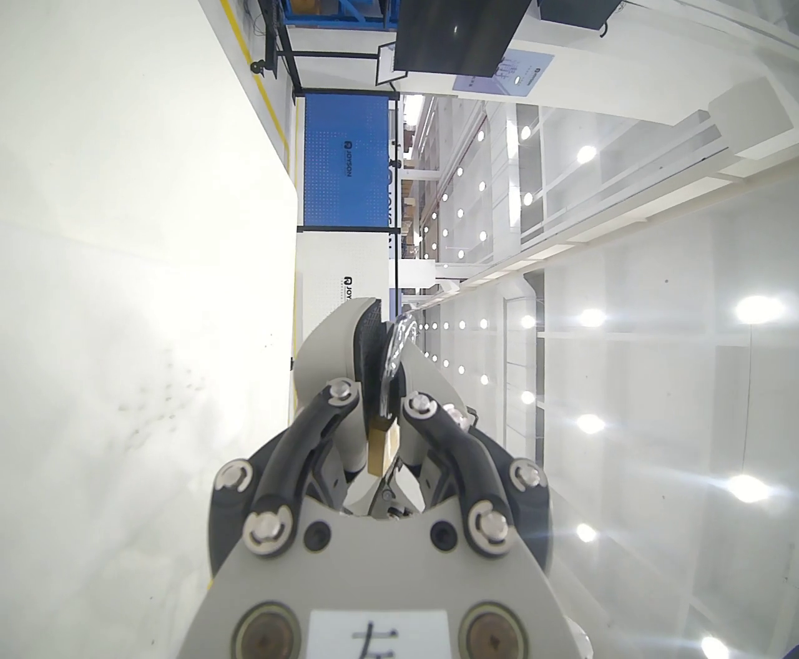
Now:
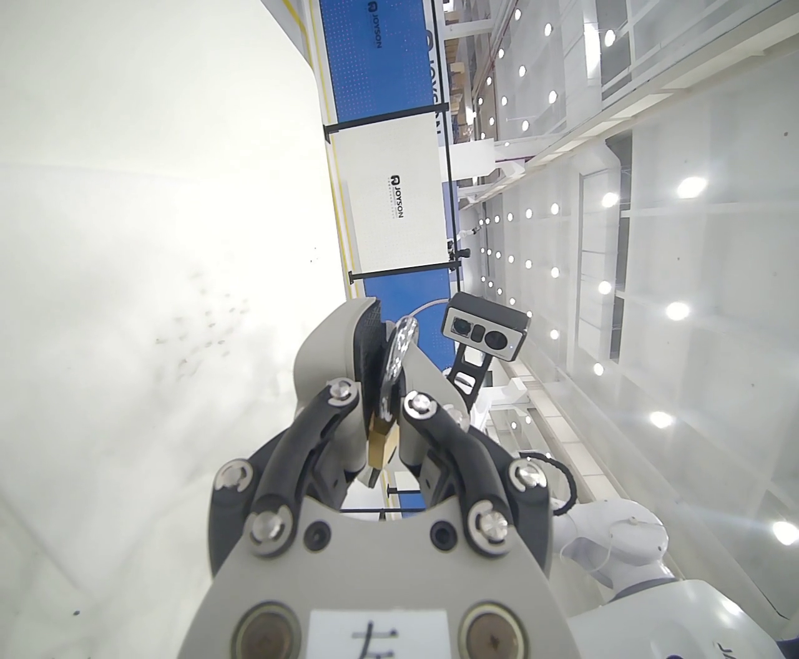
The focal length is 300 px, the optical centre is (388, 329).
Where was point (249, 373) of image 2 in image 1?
[189, 453]
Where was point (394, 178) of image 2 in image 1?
[347, 279]
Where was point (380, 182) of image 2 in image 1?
[334, 280]
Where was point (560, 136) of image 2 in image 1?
[488, 267]
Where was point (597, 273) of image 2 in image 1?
[520, 383]
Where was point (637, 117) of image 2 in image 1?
[547, 259]
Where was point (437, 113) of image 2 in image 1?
[390, 233]
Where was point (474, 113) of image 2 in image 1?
[420, 238]
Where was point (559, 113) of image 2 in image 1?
[488, 249]
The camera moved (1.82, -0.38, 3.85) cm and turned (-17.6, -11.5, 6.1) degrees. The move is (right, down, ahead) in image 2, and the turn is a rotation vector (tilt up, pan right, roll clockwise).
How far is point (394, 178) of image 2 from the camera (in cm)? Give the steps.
Match in image 1: (347, 279)
Lens distortion: small
Without the rotation = (347, 279) rotated by (17.6, 11.5, -6.1) degrees = (396, 179)
Parallax in x = 396 − 394 = 2 px, too small to triangulate
Depth ≈ 277.4 cm
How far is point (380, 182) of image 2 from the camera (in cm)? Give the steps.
Match in image 1: (334, 280)
Lens distortion: small
Without the rotation = (334, 280) rotated by (17.6, 11.5, -6.1) degrees = (382, 182)
Parallax in x = 382 − 380 = 2 px, too small to triangulate
Depth ≈ 280.6 cm
